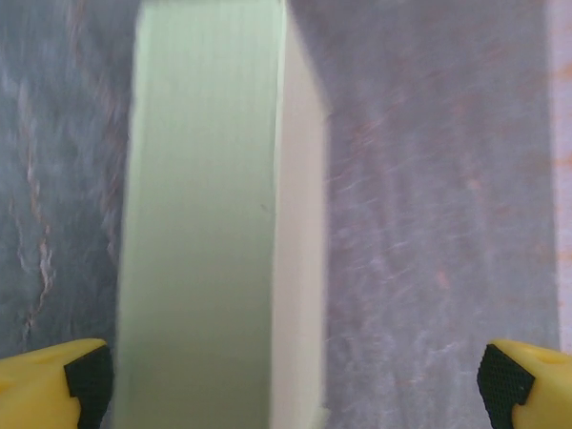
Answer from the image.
Where along the depth axis is the point at (x=237, y=315), counting from the camera in inches? Return JSON.
Answer:
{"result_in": 3.8}
Estimate the real-world distance between the point at (x=245, y=412) and the point at (x=99, y=316). Use inches. Return JSON.
Answer:
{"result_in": 3.3}
Work out how far the point at (x=240, y=221) is from the camera's viewpoint. Use inches. Return JSON.
Answer:
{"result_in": 3.9}
What's the camera's distance to the point at (x=378, y=190) in inches? Return JSON.
Answer:
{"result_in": 10.7}
How far into the scene is the point at (x=99, y=316), counting from the camera in inches? Return JSON.
Answer:
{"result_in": 5.9}
How far away does the point at (x=186, y=154) sit from the point where this was shot in inches? Return JSON.
Answer:
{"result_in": 4.0}
Less than 2 in between the lens and the point at (x=245, y=412)? Return JSON.
Answer:
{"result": false}
How much distance lies between the point at (x=240, y=221) and the point at (x=186, y=154), point to point in inches? Return JSON.
Answer:
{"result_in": 0.9}
